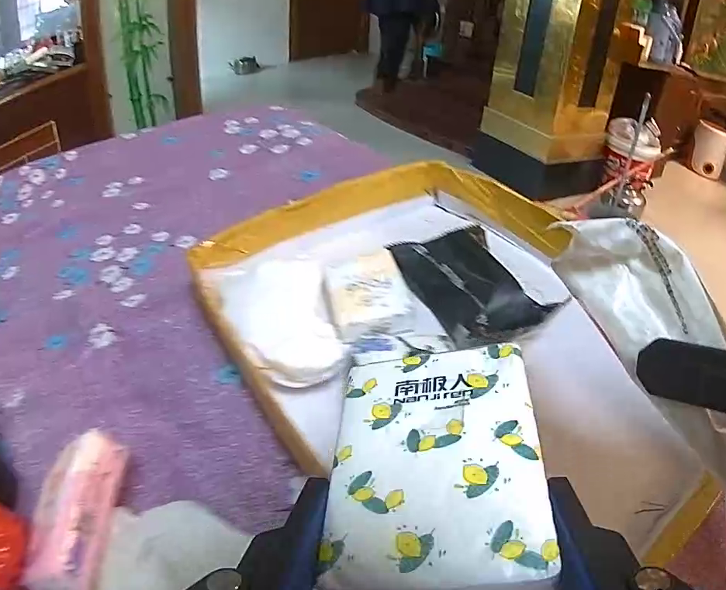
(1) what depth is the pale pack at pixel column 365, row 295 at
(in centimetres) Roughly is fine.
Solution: 30 cm
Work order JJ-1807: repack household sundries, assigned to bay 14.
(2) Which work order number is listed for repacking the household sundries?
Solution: The work order number is JJ-1807.
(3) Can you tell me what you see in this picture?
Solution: A gripper holds a white pack printed with lemons over a shallow box containing a few other packs, on a table with a purple floral cover.
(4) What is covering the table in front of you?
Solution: A purple cloth with a floral pattern.
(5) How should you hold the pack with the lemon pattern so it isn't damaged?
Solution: Gently by its sides, without squeezing hard.
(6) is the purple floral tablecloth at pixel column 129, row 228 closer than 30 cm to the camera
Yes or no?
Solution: no
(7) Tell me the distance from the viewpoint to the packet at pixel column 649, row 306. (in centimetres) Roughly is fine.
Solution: 14 cm
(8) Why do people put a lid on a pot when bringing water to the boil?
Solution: It traps heat, so it boils faster.
